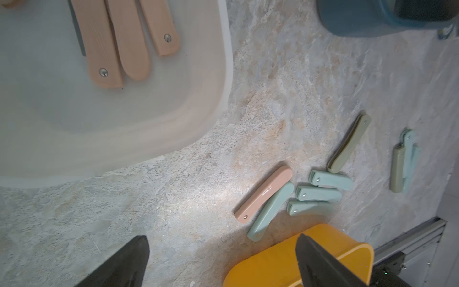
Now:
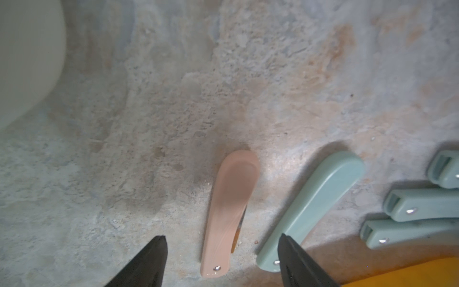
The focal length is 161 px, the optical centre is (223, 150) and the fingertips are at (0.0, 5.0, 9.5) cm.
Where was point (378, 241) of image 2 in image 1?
[293, 211]
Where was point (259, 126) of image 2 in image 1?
[252, 150]
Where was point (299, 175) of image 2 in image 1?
[264, 175]
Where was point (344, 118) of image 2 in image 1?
[282, 151]
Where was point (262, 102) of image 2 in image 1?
[255, 140]
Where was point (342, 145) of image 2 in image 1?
[284, 162]
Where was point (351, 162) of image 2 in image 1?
[288, 170]
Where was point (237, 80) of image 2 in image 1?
[247, 130]
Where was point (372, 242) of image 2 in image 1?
[291, 211]
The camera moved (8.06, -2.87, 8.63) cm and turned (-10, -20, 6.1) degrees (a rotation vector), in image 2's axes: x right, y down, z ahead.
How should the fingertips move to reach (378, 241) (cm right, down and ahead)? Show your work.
Same point in image 1: (293, 211)
Lens distortion: small
With the camera's turn undone = (293, 211) rotated by (10, 20, -6.1) degrees = (376, 179)
Disparity in y = 179 - 241 = -62 px
Pixels from centre = 179 - 150 = 29 px
Depth = (focal length * move down - pixels from centre * move ahead) / disparity = (161 * (-2.87) - 29 * 8.63) / (-62) = (-462.07 - 250.27) / (-62) = -712.34 / (-62) = 11.5 cm
Right of the camera ~ 11.2 cm
Down from the camera ~ 6.1 cm
Offset = (right, down, depth) - fingertips = (11.2, 6.1, 11.5) - (0.0, 5.0, 9.5) = (11.2, 1.1, 2.0) cm
Would closing now pinch that exact spot? no
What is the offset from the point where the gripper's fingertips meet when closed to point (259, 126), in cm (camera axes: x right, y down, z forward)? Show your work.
Same point in image 1: (252, 150)
Lens distortion: small
With the camera's turn undone = (252, 150) rotated by (10, 20, -6.1) degrees = (316, 112)
Disparity in x = 316 - 259 = 57 px
Pixels from centre = 316 - 223 = 93 px
Depth = (focal length * move right - pixels from centre * move ahead) / disparity = (161 * 8.06 - 93 * 8.63) / 57 = (1297.66 - 802.59) / 57 = 495.07 / 57 = 8.7 cm
Right of the camera = (x - centre x) * depth / focal length = (259 - 223) * 8.7 / 161 = 1.9 cm
Down from the camera = (y - centre y) * depth / focal length = (126 - 150) * 8.7 / 161 = -1.3 cm
Offset = (right, down, depth) - fingertips = (1.9, -1.3, 8.7) - (0.0, 5.0, 9.5) = (1.9, -6.3, -0.8) cm
Would closing now pinch that exact spot? no
